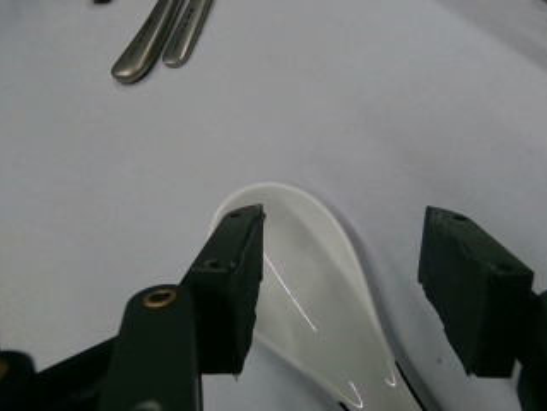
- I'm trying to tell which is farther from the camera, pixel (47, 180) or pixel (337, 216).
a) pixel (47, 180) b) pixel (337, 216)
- a
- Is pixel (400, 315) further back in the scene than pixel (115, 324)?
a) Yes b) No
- b
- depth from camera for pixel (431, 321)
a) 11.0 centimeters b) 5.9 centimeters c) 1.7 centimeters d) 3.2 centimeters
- a
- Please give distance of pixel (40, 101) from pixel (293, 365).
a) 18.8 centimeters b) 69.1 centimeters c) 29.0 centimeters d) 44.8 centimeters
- a
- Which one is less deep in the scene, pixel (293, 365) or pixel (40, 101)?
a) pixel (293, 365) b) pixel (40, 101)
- a
